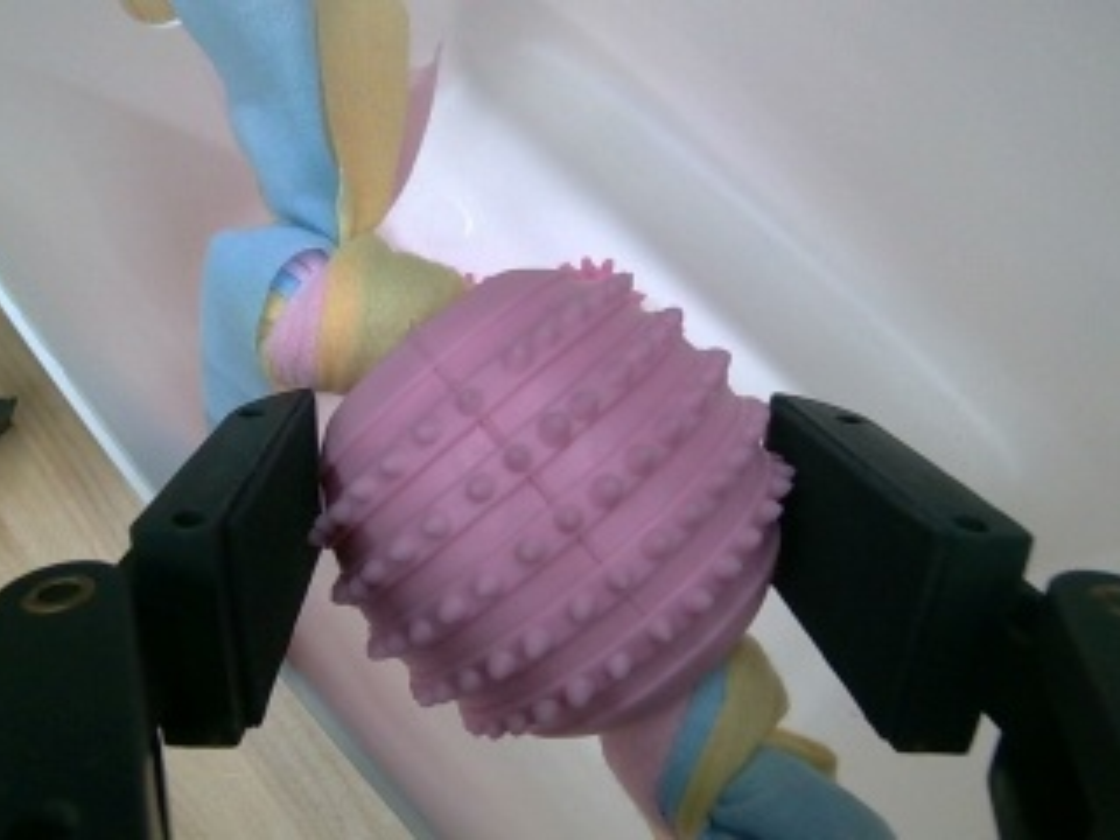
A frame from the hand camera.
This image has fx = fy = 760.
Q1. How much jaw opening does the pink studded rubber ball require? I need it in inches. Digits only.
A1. 1.9

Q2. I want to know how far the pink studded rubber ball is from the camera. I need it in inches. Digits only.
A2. 3.1

